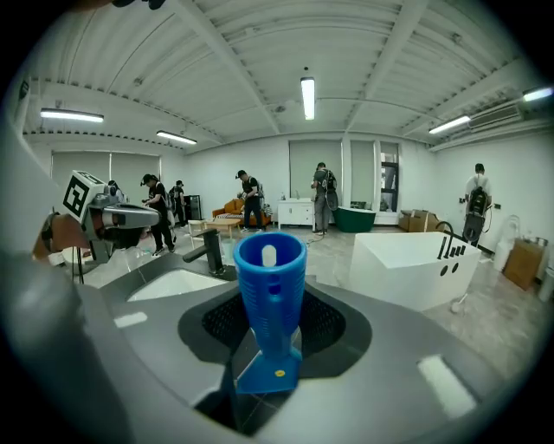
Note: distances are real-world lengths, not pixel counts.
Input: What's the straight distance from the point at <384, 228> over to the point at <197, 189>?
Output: About 6.43 meters apart.
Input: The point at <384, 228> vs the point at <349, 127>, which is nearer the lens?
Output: It looks like the point at <349, 127> is nearer.
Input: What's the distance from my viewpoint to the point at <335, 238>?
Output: 2.79 meters or so.
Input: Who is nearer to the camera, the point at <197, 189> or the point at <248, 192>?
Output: It's the point at <248, 192>.
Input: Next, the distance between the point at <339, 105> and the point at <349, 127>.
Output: Just about 0.76 meters.
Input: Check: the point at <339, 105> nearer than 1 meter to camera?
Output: No
